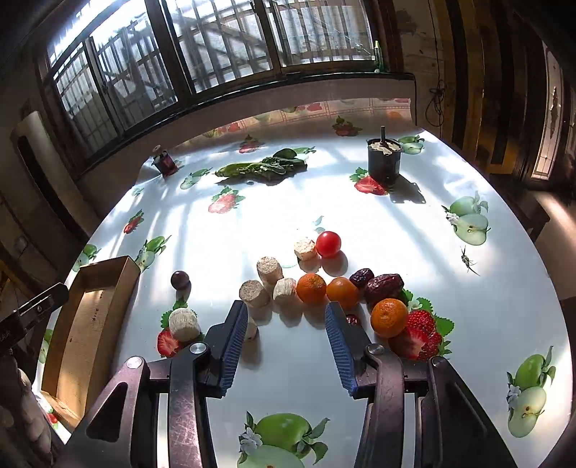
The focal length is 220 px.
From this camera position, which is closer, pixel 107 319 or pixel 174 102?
pixel 107 319

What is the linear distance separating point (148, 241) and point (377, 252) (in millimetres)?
397

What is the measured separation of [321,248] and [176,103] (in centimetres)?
148.4

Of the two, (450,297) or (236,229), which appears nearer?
(450,297)

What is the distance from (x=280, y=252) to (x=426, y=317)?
18.8cm

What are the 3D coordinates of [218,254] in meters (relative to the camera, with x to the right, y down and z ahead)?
(-0.093, 0.009, 0.302)

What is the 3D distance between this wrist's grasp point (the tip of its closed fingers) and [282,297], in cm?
8.9

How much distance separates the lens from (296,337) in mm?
203

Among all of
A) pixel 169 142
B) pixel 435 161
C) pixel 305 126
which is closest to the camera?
pixel 435 161

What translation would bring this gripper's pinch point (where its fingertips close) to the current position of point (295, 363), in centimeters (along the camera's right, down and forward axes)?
(0.9, 7.0, 5.6)

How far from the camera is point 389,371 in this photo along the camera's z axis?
61mm

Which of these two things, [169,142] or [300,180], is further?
[169,142]

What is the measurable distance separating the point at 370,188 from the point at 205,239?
277mm

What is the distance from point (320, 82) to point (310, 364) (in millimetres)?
1229

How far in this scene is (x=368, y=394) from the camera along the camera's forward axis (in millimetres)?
61

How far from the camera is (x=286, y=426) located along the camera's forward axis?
0.475 ft

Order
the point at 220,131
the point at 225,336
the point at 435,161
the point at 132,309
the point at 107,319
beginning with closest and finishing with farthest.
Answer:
the point at 225,336
the point at 107,319
the point at 132,309
the point at 435,161
the point at 220,131

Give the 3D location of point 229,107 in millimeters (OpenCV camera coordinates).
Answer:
(-310, -787, 1027)

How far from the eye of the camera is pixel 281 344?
201 mm

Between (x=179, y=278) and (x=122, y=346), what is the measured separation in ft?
0.46

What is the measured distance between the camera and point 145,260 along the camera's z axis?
1.106 feet

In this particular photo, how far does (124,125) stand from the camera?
3.844 ft

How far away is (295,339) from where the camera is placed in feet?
0.66

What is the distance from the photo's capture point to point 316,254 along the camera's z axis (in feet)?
0.87

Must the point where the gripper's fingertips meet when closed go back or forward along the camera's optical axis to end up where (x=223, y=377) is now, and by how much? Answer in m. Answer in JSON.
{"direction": "back", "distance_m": 0.061}

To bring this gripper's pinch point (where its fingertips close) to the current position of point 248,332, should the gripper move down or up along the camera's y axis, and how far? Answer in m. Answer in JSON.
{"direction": "down", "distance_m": 0.044}

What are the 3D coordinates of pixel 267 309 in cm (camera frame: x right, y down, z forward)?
(-1.9, 6.6, 23.0)
